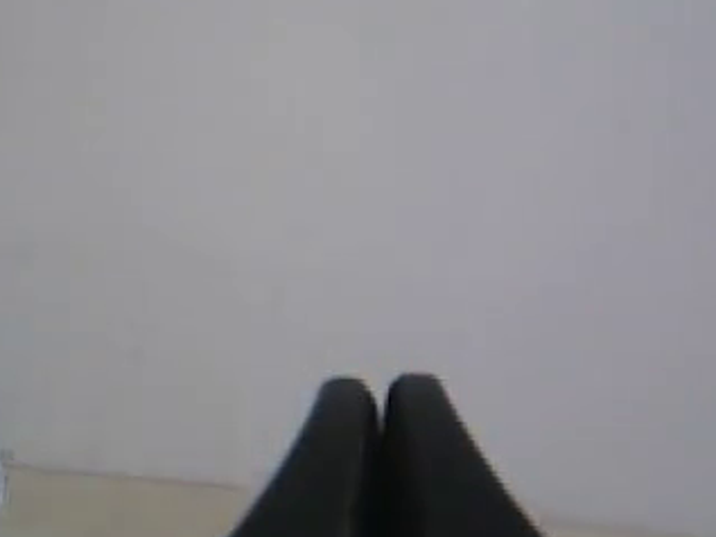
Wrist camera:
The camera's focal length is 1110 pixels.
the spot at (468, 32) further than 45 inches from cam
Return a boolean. False
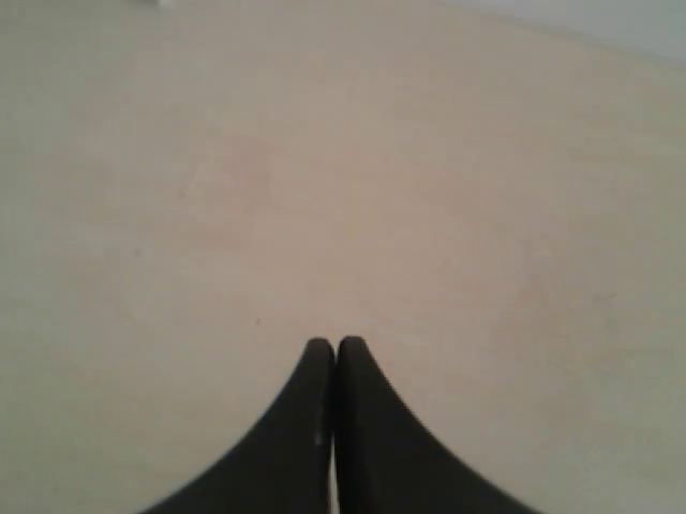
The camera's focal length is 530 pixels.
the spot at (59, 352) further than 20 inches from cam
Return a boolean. False
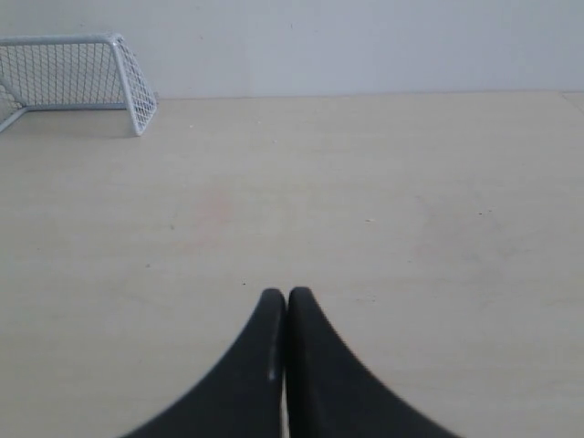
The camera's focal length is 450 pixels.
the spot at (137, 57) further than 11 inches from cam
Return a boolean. True
